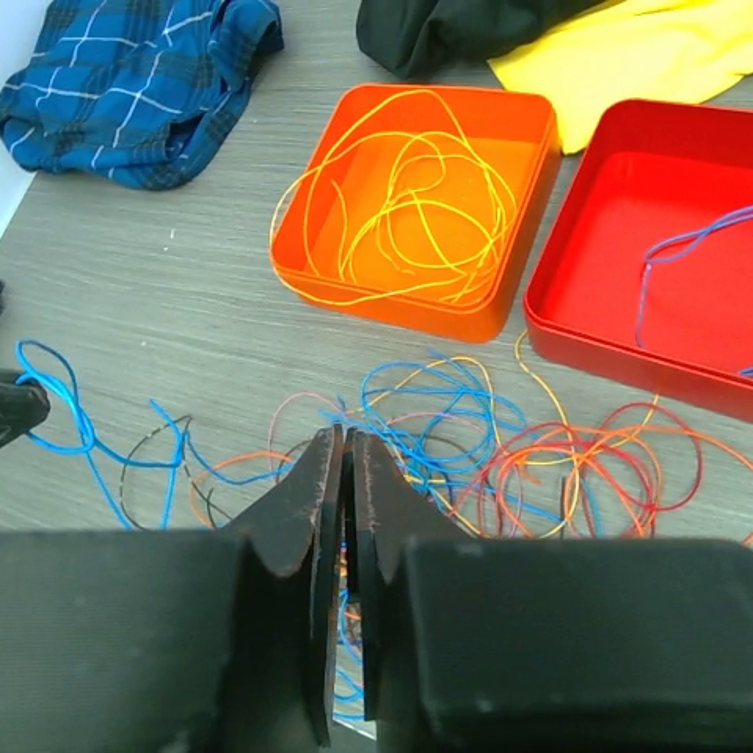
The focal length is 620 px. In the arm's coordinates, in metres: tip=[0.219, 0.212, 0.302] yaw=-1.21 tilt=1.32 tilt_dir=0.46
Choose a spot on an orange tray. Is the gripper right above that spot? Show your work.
Orange tray: pixel (509, 126)
Going straight down, the gripper lands at: (511, 576)
Offset right in the image ≈ 0.037 m
Offset up in the image ≈ 0.343 m
Image right, in the arm's axes = (cos(yaw), sin(yaw)) = (cos(-1.21), sin(-1.21)) = (0.353, -0.936)
Image up, in the arm's axes = (-sin(yaw), cos(yaw)) = (0.936, 0.353)
Move = offset right × image right + offset up × image up = 0.037 × (0.353, -0.936) + 0.343 × (0.936, 0.353) = (0.334, 0.086) m
Goal = tip + move = (0.219, 0.212) + (0.334, 0.086) = (0.553, 0.298) m
Length of the move = √(0.334² + 0.086²) = 0.345 m
Lined up (within 0.02 m)? 0.345 ≥ 0.02, so no
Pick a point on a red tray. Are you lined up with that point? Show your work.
Red tray: pixel (665, 168)
Going straight down, the gripper lands at: (511, 576)
Offset right in the image ≈ 0.144 m
Offset up in the image ≈ 0.283 m
Image right, in the arm's axes = (cos(yaw), sin(yaw)) = (cos(-1.21), sin(-1.21)) = (0.353, -0.936)
Image up, in the arm's axes = (-sin(yaw), cos(yaw)) = (0.936, 0.353)
Move = offset right × image right + offset up × image up = 0.144 × (0.353, -0.936) + 0.283 × (0.936, 0.353) = (0.316, -0.035) m
Goal = tip + move = (0.219, 0.212) + (0.316, -0.035) = (0.535, 0.177) m
Length of the move = √(0.316² + (-0.035)²) = 0.318 m
Lined up (within 0.02 m)? 0.318 ≥ 0.02, so no
